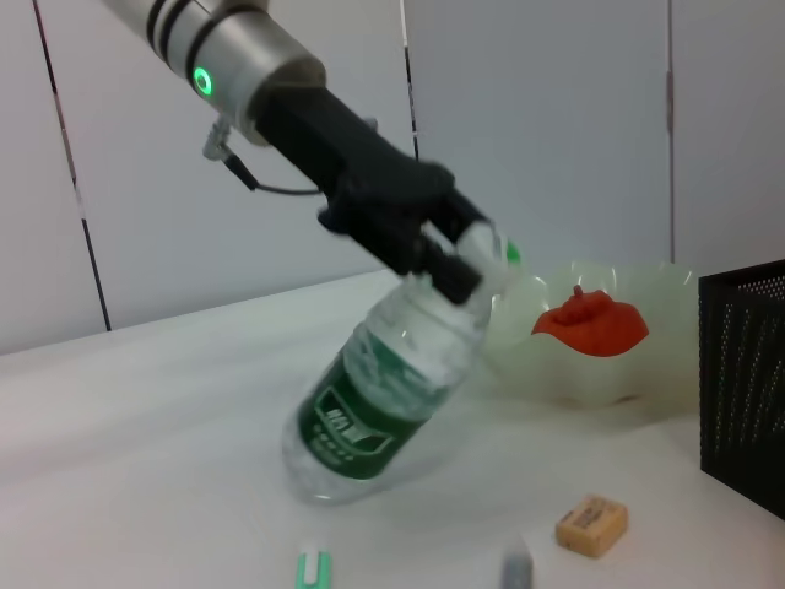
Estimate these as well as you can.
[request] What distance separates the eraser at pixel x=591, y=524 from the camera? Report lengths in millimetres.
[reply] Estimated at 351 mm.
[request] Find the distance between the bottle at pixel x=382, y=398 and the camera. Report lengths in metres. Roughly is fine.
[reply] About 0.36 m.
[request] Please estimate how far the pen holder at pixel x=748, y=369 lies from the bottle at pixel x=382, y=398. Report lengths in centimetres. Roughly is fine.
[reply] approx 18 cm
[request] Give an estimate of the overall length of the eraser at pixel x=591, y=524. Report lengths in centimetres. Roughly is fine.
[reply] I'd say 3 cm.
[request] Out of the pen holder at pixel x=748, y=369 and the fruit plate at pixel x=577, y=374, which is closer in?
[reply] That's the pen holder.
